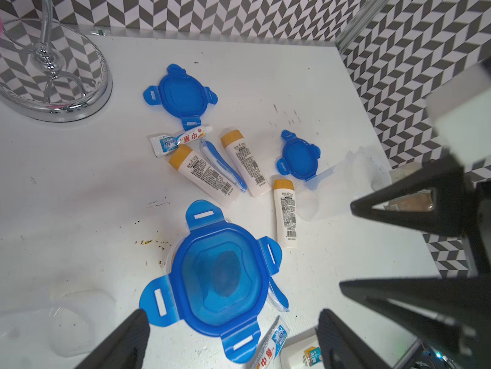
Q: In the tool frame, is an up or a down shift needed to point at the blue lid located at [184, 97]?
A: up
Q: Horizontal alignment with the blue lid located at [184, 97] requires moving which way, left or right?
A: left
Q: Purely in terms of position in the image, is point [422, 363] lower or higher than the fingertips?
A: lower
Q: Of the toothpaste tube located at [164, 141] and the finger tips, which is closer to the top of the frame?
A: the toothpaste tube located at [164, 141]
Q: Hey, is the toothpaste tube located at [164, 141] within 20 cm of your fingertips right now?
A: no
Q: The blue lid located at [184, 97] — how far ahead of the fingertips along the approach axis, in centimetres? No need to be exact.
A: about 34 cm
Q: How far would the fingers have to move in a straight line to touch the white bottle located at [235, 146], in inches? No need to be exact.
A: about 12 in
